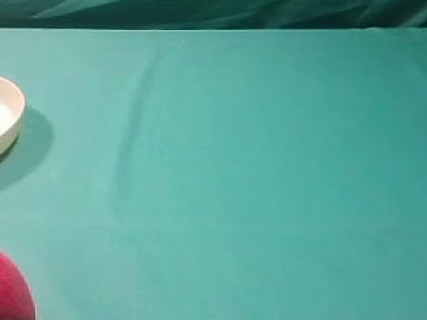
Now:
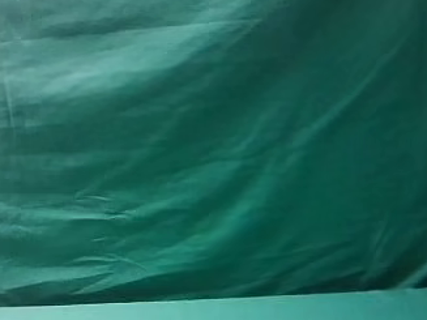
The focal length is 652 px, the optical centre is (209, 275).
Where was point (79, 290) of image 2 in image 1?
[37, 13]
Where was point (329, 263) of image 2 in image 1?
out of view
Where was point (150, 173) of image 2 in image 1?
out of view
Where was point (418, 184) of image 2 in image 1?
out of view
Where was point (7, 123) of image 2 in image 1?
out of view
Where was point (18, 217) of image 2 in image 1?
out of view
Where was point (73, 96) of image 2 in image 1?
out of view
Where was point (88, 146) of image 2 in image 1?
out of view
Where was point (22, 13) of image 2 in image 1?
out of view
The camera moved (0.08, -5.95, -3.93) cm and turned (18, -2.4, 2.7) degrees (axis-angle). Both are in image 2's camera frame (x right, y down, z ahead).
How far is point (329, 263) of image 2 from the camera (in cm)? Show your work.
In image 1: out of view, so can't triangulate
Depth by eye ≈ 78.0 cm
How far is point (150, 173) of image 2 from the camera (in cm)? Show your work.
In image 1: out of view, so can't triangulate
Depth by eye ≈ 75.5 cm
